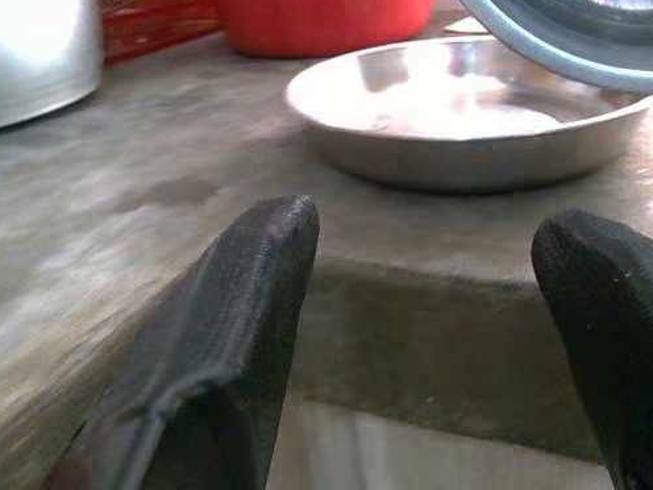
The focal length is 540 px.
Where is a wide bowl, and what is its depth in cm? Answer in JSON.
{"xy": [453, 115], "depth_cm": 30.3}
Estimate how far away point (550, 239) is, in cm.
9.6
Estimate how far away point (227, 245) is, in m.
0.075
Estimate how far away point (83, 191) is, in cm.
25.4
